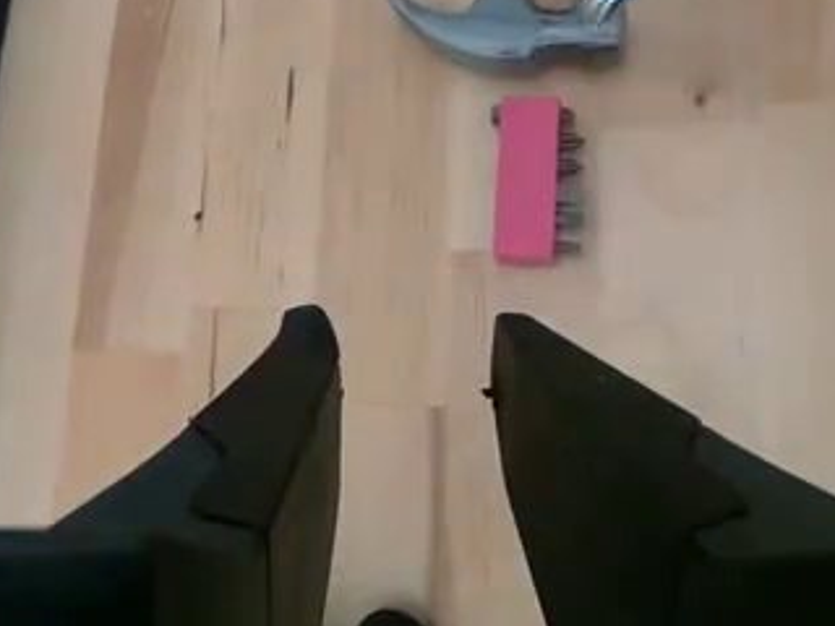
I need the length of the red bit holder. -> 5.0cm
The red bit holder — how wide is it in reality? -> 2.2cm
